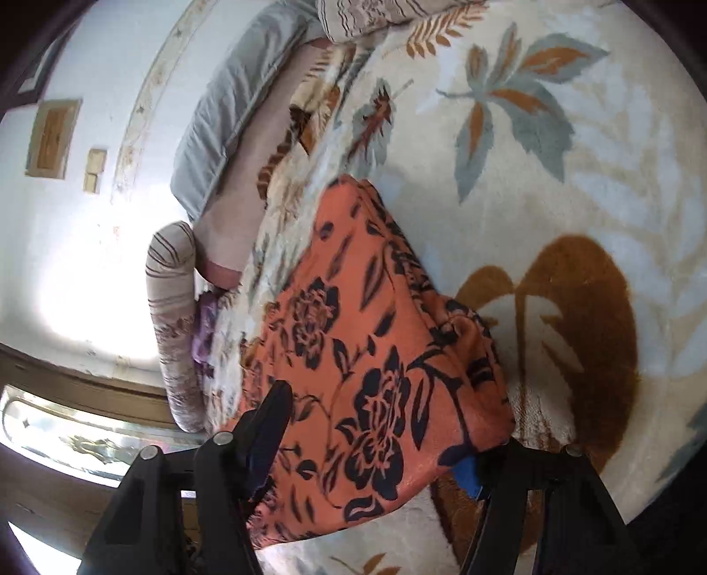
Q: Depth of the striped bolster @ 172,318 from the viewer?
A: The striped bolster @ 172,318 sits about 62 centimetres away.
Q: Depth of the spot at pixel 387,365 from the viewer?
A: The spot at pixel 387,365 sits about 13 centimetres away.
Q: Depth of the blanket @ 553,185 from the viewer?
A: The blanket @ 553,185 sits about 9 centimetres away.
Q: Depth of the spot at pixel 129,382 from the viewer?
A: The spot at pixel 129,382 sits about 104 centimetres away.
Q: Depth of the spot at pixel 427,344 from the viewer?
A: The spot at pixel 427,344 sits about 10 centimetres away.
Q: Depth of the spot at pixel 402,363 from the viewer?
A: The spot at pixel 402,363 sits about 11 centimetres away.
